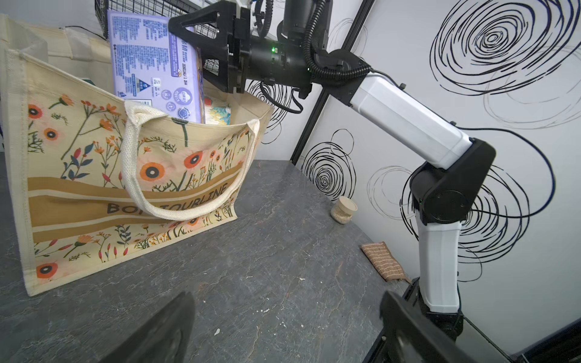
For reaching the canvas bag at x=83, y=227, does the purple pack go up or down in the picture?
down

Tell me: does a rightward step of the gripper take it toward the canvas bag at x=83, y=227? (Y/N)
N.

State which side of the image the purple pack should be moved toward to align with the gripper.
right

